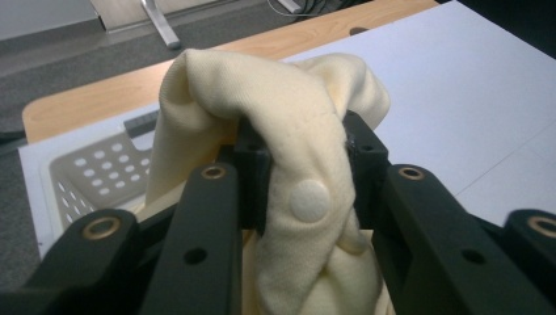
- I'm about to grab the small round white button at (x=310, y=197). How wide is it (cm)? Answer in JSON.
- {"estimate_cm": 1.1}
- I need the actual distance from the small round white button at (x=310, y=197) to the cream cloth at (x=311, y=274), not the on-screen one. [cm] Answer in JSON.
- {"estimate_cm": 2.2}
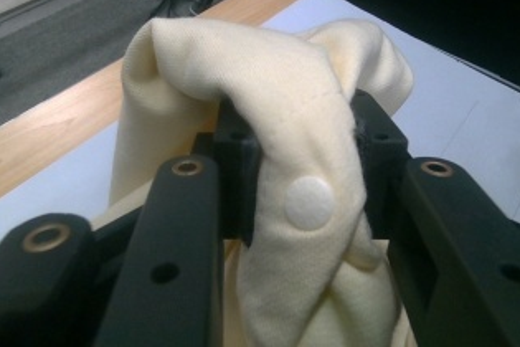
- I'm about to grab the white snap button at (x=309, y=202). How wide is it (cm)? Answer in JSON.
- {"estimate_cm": 1.1}
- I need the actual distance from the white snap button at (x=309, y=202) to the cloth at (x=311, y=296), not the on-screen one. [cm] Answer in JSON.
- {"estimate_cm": 2.1}
